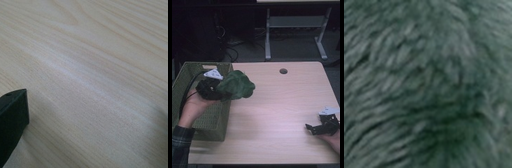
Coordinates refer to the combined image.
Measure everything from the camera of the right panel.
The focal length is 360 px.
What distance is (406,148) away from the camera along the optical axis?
0.062 meters

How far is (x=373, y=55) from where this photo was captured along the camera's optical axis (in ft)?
0.211

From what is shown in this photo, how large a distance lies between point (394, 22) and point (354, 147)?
24 mm

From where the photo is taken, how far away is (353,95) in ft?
0.214

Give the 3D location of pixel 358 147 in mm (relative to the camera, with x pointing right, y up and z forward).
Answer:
(-13, -12, 65)

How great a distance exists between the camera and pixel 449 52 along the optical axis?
64mm

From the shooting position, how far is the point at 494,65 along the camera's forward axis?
0.216ft

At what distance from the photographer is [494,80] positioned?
0.065m

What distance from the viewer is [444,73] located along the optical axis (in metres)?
0.063

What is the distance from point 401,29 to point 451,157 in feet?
0.077

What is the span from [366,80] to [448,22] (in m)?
0.018

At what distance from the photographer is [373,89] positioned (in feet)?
0.210

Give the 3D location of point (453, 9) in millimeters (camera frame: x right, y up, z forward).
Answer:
(4, 13, 66)

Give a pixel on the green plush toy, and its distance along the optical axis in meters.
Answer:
(416, 53), 0.063 meters
